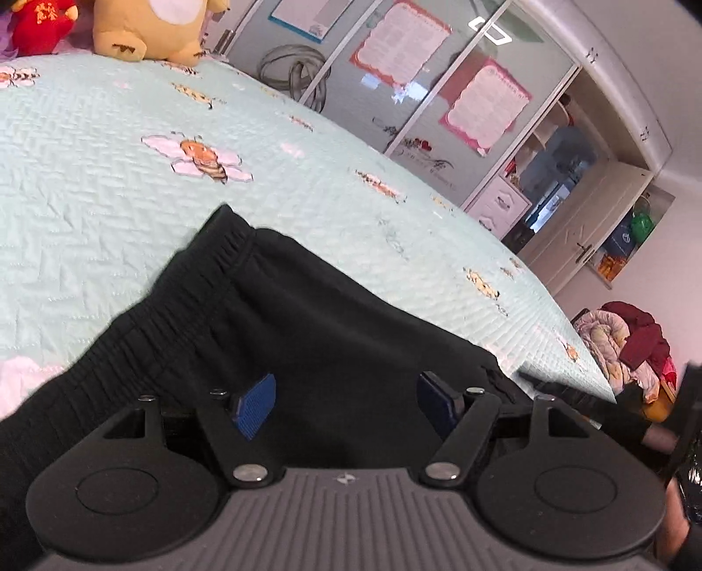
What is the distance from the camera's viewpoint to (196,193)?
276mm

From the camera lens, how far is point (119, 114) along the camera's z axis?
293 millimetres

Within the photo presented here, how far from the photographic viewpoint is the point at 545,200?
276.8 centimetres

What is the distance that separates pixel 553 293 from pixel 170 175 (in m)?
2.776

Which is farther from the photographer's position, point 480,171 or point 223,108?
point 480,171

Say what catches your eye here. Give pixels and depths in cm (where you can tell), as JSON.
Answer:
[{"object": "yellow plush toy", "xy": [153, 26]}, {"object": "ribbed elastic waistband", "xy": [175, 307], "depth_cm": 15.3}, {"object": "wardrobe", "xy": [438, 88], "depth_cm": 171.4}, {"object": "mint bedspread", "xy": [88, 229], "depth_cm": 16.7}]

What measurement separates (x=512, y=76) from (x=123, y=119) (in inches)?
89.67

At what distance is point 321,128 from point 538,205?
9.348ft

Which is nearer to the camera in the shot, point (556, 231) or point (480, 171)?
point (480, 171)

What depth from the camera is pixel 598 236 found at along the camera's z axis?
204.8cm

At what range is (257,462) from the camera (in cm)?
6.3

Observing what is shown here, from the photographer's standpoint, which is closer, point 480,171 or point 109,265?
point 109,265

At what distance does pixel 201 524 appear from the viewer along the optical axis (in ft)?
0.145

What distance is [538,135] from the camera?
2067mm

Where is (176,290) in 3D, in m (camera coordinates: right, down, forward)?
(-0.090, -0.004, 0.158)

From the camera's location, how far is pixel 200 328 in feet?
0.512

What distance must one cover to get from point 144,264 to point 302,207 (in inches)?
9.32

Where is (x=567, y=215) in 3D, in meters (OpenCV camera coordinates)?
(2.164, -0.809, 2.567)
